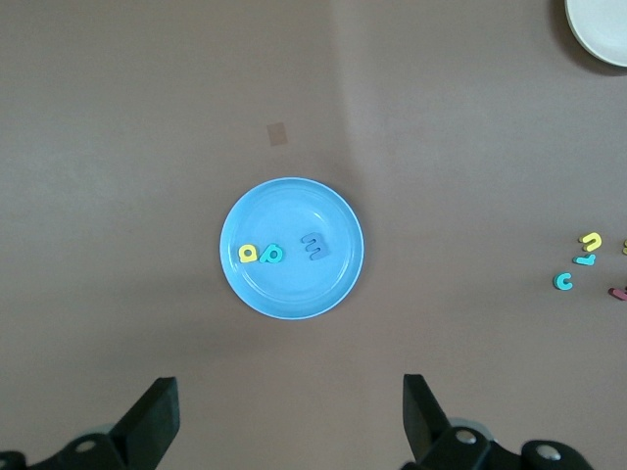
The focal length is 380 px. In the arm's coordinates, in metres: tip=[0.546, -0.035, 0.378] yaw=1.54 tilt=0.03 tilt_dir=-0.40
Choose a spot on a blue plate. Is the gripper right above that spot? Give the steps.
Blue plate: at (295, 210)
Where the gripper would land: (312, 251)
Gap right in the picture: about -0.024 m
Gap up in the picture: about 0.060 m
Picture right, in the arm's axes = (cos(yaw), sin(yaw)) = (cos(1.54), sin(1.54)) = (0.031, 1.000)
Picture up, in the arm's axes = (-sin(yaw), cos(yaw)) = (-1.000, 0.031)
Move = gap right * picture right + gap up * picture up = -0.024 * (0.031, 1.000) + 0.060 * (-1.000, 0.031) = (-0.061, -0.022) m
Target = tip + move = (0.546, -0.035) + (-0.061, -0.022) = (0.485, -0.057) m
Distance to move = sqrt((-0.061)^2 + (-0.022)^2) = 0.065 m
Lined up (within 0.02 m)? 0.065 >= 0.02, so no
